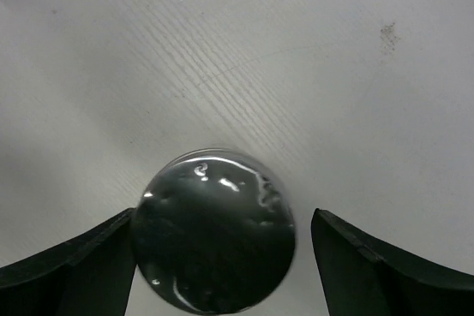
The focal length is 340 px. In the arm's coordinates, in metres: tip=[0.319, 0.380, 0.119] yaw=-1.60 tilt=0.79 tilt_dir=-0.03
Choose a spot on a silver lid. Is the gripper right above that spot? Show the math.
Silver lid: pixel (213, 231)
Where the gripper would land: (225, 215)
Gap right in the image ≈ -0.003 m
Gap up in the image ≈ 0.003 m
Image right, in the arm's axes = (cos(yaw), sin(yaw)) = (cos(-1.60), sin(-1.60)) = (-0.029, -1.000)
Image up, in the arm's axes = (-sin(yaw), cos(yaw)) = (1.000, -0.029)
Move = gap right × image right + gap up × image up = -0.003 × (-0.029, -1.000) + 0.003 × (1.000, -0.029) = (0.003, 0.003) m
Target = tip + move = (0.319, 0.380) + (0.003, 0.003) = (0.322, 0.383) m
Distance to move = √(0.003² + 0.003²) = 0.004 m
Lined up (within 0.02 m)? 0.004 < 0.02, so yes
